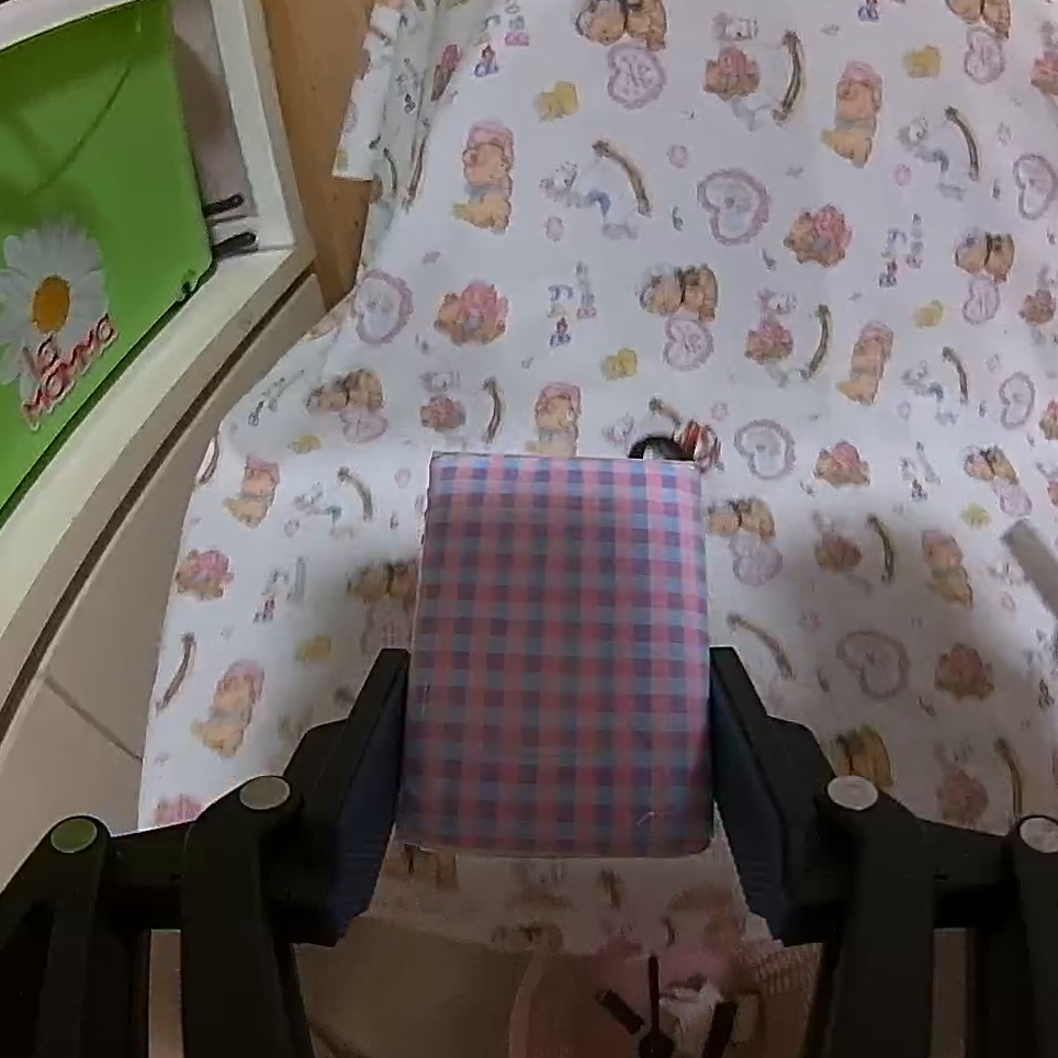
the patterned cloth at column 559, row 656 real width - 5cm
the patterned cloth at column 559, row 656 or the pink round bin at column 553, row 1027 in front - The patterned cloth
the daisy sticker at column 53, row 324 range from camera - 33cm
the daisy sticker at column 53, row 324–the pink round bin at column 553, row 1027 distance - 57cm
